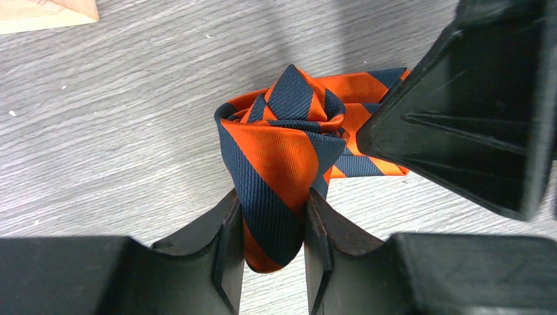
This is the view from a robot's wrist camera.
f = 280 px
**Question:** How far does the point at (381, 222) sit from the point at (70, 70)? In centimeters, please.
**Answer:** 22.4 cm

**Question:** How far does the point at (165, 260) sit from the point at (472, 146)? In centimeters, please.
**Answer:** 10.6 cm

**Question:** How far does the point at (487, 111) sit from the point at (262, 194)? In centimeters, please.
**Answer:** 8.2 cm

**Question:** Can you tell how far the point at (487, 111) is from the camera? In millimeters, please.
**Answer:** 93 mm

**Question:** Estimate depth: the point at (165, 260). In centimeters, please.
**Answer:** 4.5 cm

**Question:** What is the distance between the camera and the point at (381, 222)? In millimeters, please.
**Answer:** 203 mm

